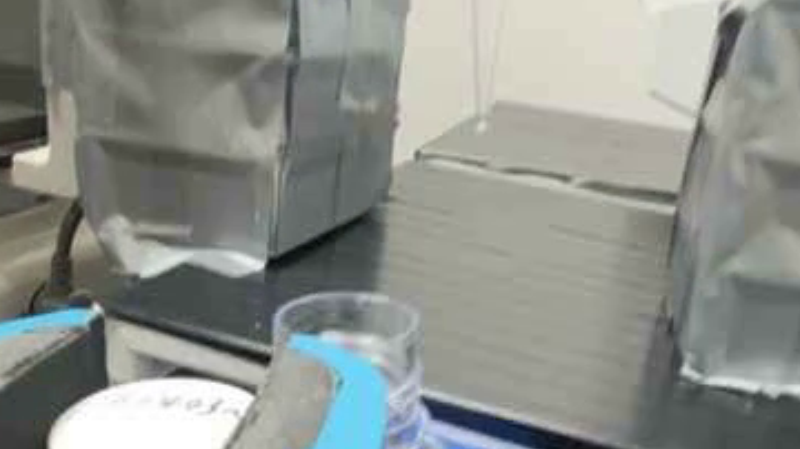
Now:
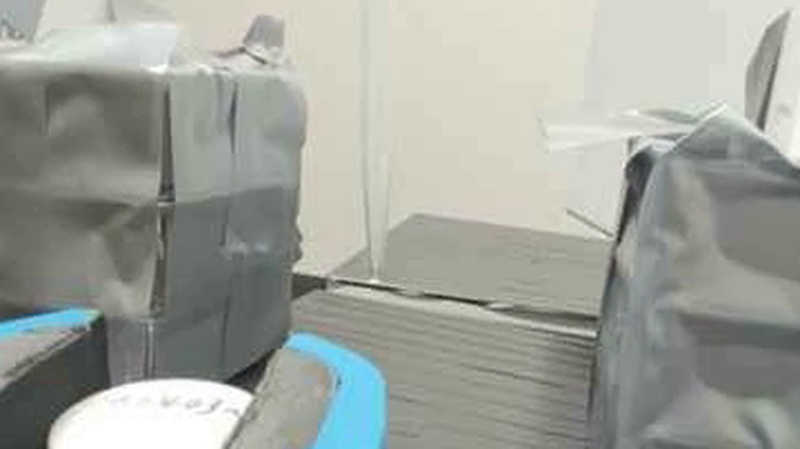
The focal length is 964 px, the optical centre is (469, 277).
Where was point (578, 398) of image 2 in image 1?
[657, 258]
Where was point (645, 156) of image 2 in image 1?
[737, 14]
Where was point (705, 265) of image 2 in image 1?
[790, 113]
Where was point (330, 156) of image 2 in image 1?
[410, 49]
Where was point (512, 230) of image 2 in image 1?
[592, 117]
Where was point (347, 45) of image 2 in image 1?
out of view
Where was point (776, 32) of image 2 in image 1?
out of view
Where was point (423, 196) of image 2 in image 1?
[500, 91]
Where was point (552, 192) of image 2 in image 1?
[629, 88]
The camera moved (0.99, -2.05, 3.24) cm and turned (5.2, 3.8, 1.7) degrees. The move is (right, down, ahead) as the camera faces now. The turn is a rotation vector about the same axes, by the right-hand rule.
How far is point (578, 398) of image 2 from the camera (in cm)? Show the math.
Match in image 1: (657, 258)
Lens distortion: small
With the camera's turn undone = (657, 258) rotated by (-5.2, -3.8, -1.7) degrees = (592, 341)
Parallax in y = 341 - 398 = -57 px
Pixels from centre = 341 - 277 = 64 px
Depth = (focal length · move down - pixels from centre · move ahead) / parallax = (964 · (-2.05) - 64 · 3.24) / (-57) = (-1976.2 - 207.36) / (-57) = -2183.56 / (-57) = 38.3 cm
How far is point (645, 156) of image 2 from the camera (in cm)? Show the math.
Match in image 1: (737, 14)
Lens distortion: small
With the camera's turn undone = (737, 14) rotated by (-5.2, -3.8, -1.7) degrees = (658, 103)
Parallax in y = 103 - 156 = -53 px
Pixels from centre = 103 - 277 = -174 px
Depth = (focal length · move down - pixels from centre · move ahead) / parallax = (964 · (-2.05) - (-174) · 3.24) / (-53) = (-1976.2 - (-563.76)) / (-53) = -1412.44 / (-53) = 26.6 cm
